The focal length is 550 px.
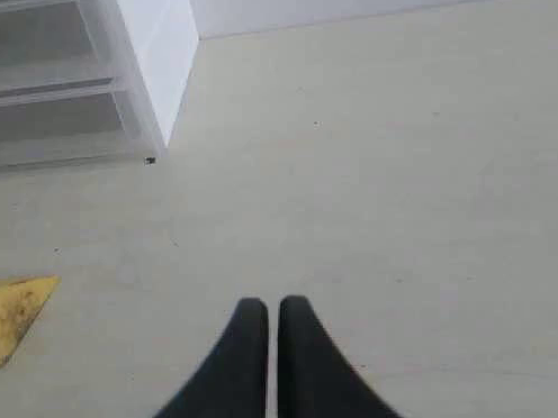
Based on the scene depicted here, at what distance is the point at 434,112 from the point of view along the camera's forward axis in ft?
1.53

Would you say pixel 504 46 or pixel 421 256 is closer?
pixel 421 256

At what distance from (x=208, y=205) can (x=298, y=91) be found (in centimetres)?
17.4

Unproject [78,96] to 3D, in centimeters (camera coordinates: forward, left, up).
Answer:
(44.0, 16.0, 9.0)

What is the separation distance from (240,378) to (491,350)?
0.792ft

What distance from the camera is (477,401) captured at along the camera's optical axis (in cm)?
27.2

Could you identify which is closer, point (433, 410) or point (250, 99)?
point (433, 410)

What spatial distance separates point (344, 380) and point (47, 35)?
40.3 centimetres

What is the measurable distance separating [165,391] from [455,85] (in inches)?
14.16

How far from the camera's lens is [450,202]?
380mm

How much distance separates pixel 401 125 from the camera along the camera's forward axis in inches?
18.12

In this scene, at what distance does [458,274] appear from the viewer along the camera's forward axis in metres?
0.33

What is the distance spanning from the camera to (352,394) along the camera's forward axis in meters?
0.08

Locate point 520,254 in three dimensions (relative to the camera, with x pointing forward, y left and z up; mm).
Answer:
(337, -145, -27)

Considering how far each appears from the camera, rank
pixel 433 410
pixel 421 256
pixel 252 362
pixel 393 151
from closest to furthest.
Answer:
1. pixel 252 362
2. pixel 433 410
3. pixel 421 256
4. pixel 393 151

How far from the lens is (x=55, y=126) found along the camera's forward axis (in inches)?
18.05

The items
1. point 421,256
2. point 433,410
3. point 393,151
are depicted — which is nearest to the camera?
point 433,410

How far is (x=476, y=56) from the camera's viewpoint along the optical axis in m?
0.53

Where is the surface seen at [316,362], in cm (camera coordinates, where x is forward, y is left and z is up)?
(8.9, -0.6, -2.4)

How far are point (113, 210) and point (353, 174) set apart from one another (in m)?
0.19

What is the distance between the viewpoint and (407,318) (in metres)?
0.31

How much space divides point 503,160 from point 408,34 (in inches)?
9.48

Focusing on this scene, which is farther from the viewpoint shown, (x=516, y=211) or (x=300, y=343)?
(x=516, y=211)
